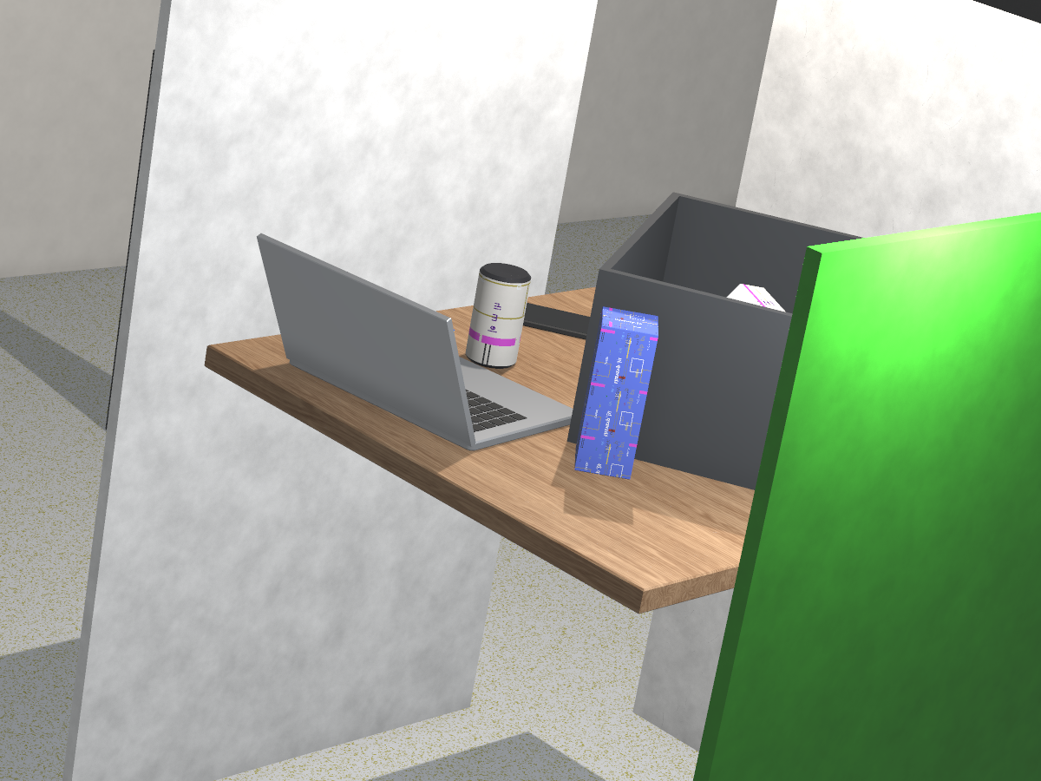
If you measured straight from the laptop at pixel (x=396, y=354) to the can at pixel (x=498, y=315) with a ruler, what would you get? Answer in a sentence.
My estimate is 0.29 metres.
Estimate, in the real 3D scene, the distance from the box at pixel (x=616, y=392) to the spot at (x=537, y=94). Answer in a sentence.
My estimate is 0.81 metres.
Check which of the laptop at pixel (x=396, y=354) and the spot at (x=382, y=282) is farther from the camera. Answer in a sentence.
It would be the spot at (x=382, y=282).
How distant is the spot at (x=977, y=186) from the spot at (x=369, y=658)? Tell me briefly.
About 1.12 metres, straight-line.
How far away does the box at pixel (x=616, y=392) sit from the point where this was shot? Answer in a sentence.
Its depth is about 3.26 metres.
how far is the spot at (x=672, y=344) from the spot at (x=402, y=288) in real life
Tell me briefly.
roughly 0.69 metres
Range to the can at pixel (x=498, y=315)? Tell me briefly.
Estimated at 3.55 metres.
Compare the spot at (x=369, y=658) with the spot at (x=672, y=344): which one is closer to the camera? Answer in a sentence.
The spot at (x=672, y=344) is closest.
